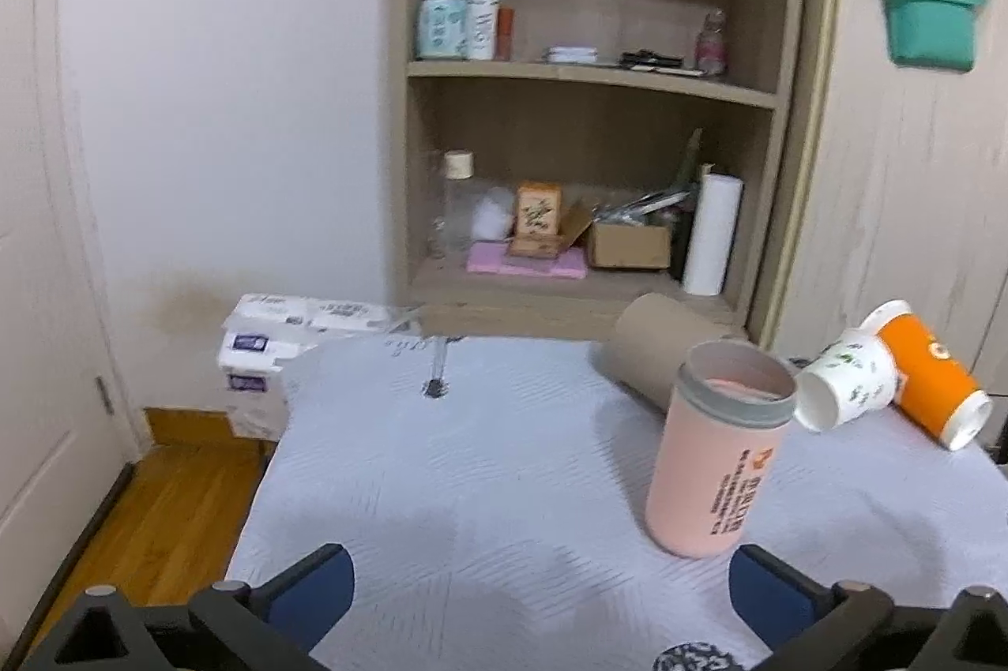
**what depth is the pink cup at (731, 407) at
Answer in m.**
0.258 m

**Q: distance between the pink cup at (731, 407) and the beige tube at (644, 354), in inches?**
6.4 in

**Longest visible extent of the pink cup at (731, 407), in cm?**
12.0 cm

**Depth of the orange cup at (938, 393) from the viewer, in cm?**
42.1 cm

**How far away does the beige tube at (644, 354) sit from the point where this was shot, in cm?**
41.6 cm

